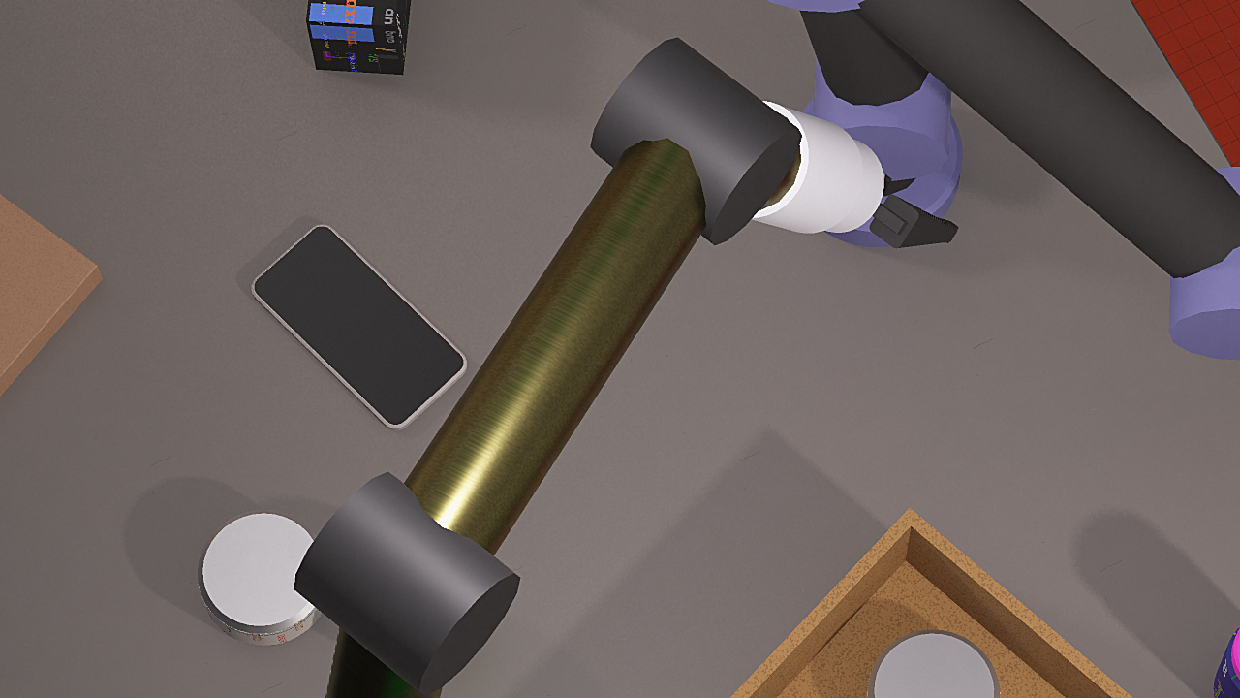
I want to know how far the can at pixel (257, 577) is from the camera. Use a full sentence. The distance between the lens and the can at pixel (257, 577) is 2.70m.
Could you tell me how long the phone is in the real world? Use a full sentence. The longest measurement of the phone is around 0.15m.
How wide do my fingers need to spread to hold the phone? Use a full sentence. Width-wise, the phone comes in at 0.07m.
